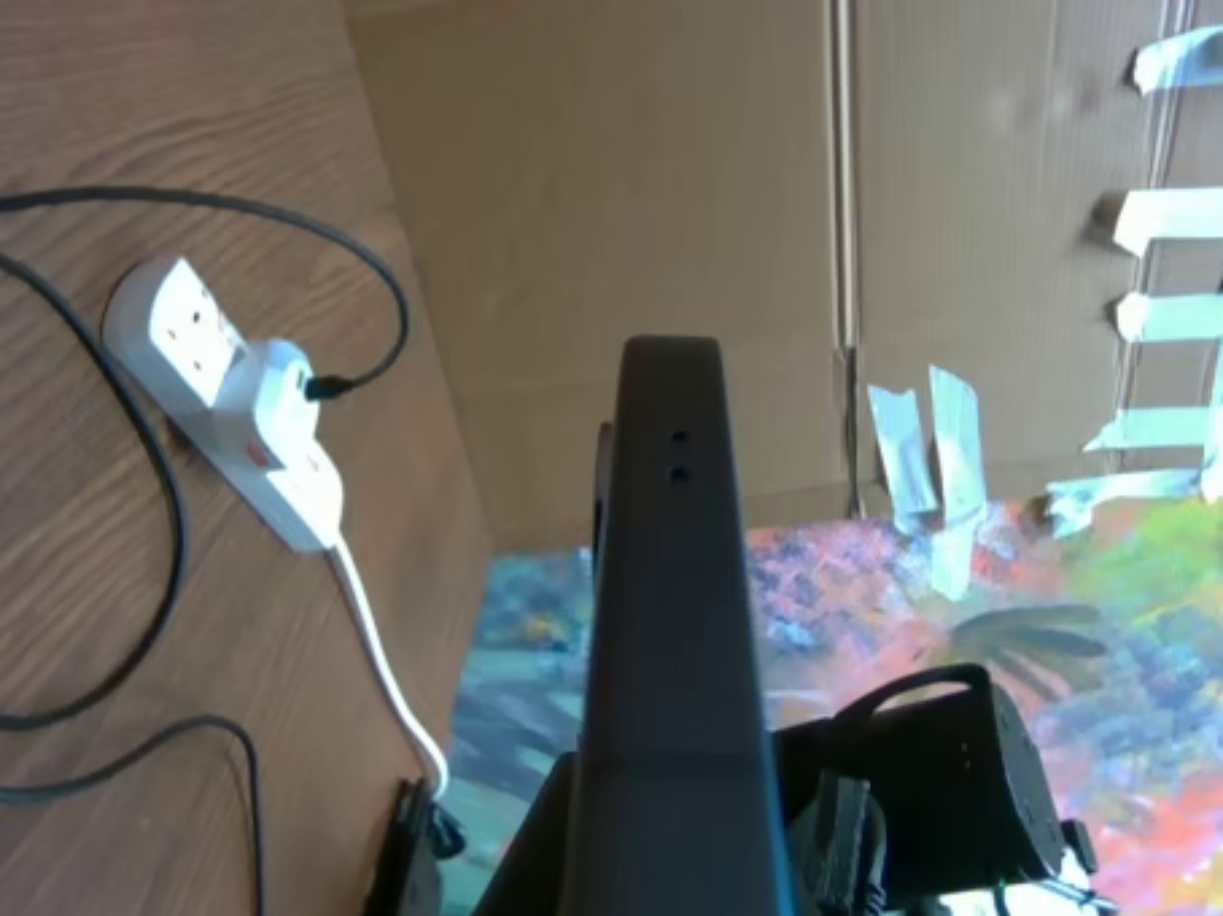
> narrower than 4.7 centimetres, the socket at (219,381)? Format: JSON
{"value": false}
